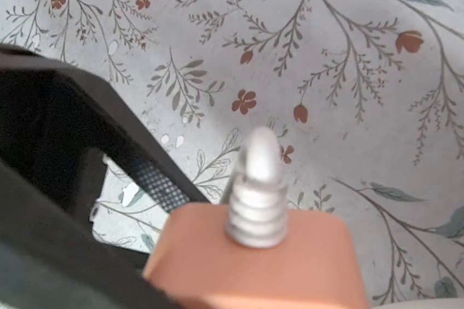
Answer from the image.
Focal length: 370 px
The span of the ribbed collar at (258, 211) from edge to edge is 11 millimetres.
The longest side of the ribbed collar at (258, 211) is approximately 26 millimetres.
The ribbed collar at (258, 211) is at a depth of 73 millimetres.
